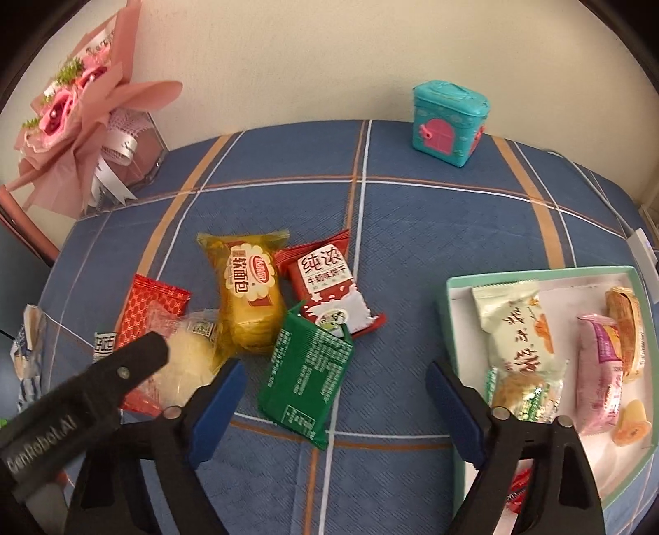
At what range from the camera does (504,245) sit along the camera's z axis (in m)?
0.193

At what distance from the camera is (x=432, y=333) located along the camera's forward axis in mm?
170

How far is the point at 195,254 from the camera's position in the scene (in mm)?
227

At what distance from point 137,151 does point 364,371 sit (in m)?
0.457

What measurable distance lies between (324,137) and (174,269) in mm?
249

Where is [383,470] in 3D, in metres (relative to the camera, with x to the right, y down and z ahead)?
(0.033, 0.119, 0.133)

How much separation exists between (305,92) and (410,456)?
0.435 m

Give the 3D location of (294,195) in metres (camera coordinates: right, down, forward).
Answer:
(-0.040, -0.096, 0.243)

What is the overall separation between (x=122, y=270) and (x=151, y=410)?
202 millimetres

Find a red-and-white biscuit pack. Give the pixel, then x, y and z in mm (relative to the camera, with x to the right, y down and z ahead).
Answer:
(330,284), at (-2, -4, 172)

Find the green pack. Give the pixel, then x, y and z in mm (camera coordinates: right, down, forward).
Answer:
(306, 381), at (-15, 50, 131)

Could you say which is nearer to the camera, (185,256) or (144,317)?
(144,317)

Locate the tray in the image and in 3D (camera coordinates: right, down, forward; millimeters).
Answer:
[451,325], at (72, 22, 142)

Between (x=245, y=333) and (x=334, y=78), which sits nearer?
(x=245, y=333)

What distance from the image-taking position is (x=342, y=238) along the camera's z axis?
7.68 inches

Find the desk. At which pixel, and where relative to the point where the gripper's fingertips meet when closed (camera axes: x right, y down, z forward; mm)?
[412, 231], offset (67, -88, 79)

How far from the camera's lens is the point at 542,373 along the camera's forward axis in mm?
120

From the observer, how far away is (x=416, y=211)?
0.218 meters

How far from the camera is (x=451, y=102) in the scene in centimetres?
18.5

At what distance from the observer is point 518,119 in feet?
0.808

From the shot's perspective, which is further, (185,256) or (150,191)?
(150,191)
